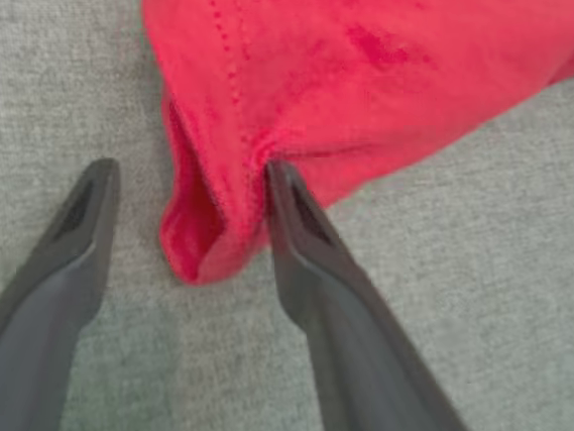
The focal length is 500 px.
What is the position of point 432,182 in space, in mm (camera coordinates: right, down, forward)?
(35, -9, 133)

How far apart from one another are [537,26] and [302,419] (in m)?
0.122

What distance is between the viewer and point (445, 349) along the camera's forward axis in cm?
13.2

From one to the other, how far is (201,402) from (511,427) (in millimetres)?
82

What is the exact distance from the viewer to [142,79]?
9.8 cm

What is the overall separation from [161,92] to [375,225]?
5.9 centimetres

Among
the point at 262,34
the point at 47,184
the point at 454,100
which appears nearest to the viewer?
the point at 47,184

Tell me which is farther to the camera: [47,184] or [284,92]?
[284,92]

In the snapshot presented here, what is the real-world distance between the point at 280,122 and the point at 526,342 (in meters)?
0.087

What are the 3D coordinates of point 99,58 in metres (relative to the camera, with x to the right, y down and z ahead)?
(-0.038, -0.032, 0.093)

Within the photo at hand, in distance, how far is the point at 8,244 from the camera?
0.273ft

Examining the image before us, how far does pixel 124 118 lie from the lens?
9.5cm

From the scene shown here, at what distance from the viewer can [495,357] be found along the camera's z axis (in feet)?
0.458

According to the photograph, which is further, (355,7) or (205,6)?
(355,7)

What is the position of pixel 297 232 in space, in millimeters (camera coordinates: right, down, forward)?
(1, 3, 88)

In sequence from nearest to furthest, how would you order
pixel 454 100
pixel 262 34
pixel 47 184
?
pixel 47 184
pixel 262 34
pixel 454 100

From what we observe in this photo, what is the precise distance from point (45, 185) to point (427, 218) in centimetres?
9.1

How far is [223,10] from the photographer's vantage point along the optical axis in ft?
0.338

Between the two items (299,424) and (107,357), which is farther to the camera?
(299,424)

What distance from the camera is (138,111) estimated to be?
0.097m

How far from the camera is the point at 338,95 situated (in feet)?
0.389

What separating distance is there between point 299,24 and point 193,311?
0.227 ft

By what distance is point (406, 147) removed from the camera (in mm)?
129
